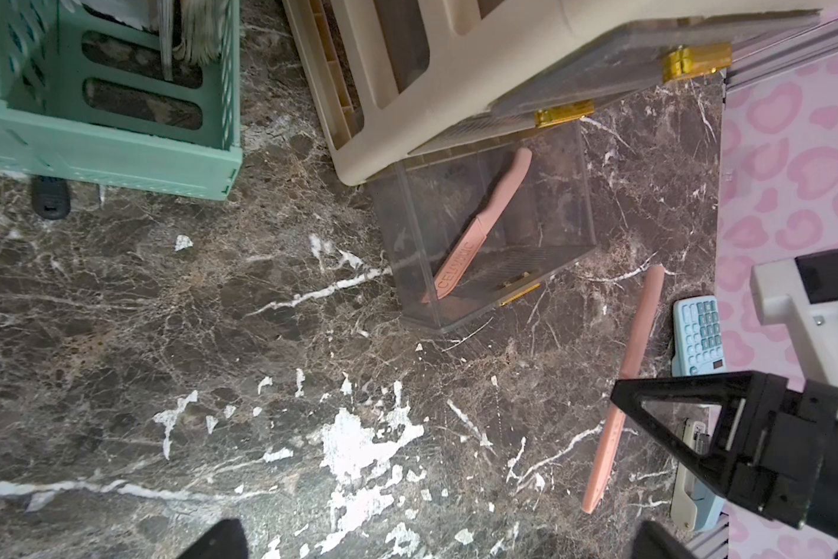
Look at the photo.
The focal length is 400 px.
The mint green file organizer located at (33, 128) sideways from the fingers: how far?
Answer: 156mm left
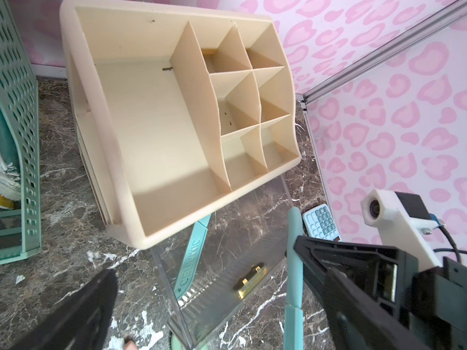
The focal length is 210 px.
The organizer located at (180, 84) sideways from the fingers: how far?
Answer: 39mm left
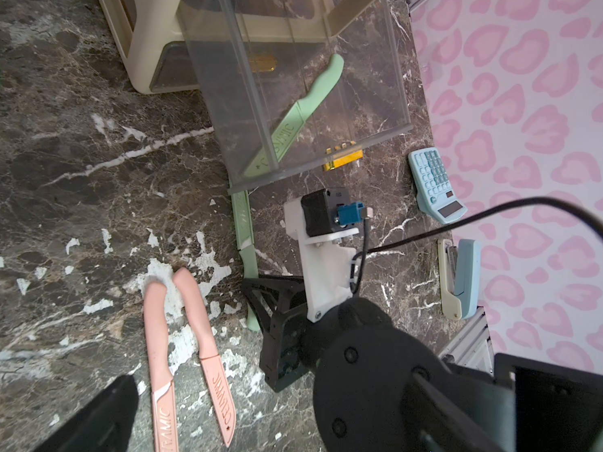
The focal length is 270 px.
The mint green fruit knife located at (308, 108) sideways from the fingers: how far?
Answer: 38mm right
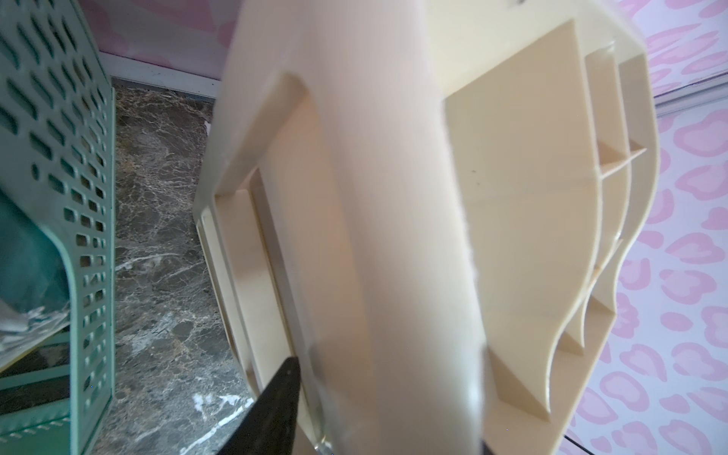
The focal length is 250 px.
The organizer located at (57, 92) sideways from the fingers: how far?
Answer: 153mm left
